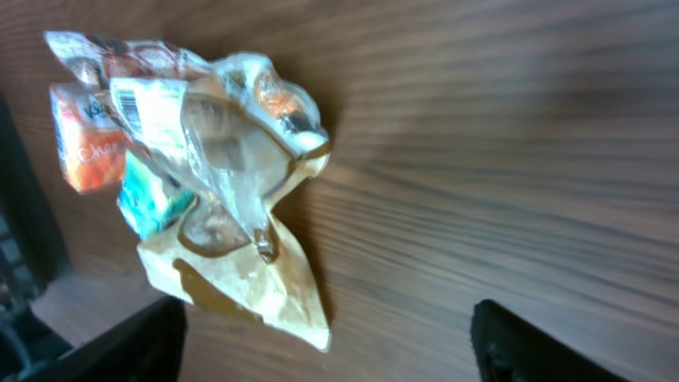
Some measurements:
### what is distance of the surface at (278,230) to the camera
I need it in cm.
18.7

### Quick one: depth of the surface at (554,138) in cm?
13.2

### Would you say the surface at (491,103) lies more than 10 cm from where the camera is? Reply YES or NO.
YES

